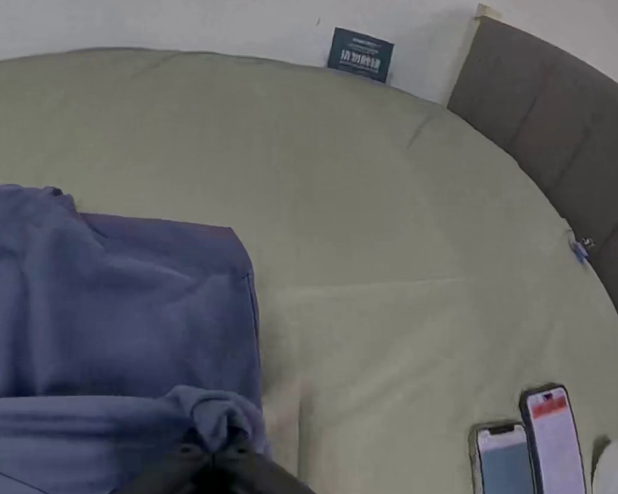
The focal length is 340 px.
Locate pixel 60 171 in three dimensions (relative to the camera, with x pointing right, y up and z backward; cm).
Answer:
(-25.1, 8.8, -27.8)

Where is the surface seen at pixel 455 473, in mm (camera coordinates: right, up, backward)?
(116, -153, -194)

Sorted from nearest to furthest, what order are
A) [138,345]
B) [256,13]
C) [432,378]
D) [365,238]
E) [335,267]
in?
[138,345] < [432,378] < [335,267] < [365,238] < [256,13]

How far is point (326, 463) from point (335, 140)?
0.41 metres

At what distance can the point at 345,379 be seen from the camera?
0.22 metres

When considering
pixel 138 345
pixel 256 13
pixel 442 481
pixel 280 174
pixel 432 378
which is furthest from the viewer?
pixel 256 13

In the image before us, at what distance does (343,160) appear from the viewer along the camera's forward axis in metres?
0.43

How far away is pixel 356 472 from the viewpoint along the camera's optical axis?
17.8 cm

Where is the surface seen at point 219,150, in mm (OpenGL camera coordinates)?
(-100, 113, -372)

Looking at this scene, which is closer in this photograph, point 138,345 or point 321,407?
point 138,345

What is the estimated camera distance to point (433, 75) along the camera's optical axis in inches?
36.38

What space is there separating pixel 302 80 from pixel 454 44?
1.806ft

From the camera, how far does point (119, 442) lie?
0.419 ft

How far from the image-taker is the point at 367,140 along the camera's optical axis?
500mm

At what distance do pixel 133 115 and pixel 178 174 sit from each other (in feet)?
0.56

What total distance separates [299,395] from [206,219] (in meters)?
0.17

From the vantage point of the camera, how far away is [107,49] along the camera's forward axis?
66.7cm

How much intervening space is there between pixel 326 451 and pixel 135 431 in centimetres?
11.5

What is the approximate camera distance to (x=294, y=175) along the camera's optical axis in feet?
1.22

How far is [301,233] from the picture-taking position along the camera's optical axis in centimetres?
30.4

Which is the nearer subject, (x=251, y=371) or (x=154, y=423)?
(x=154, y=423)

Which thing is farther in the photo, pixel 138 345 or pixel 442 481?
pixel 442 481

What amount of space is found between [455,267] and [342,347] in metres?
0.17
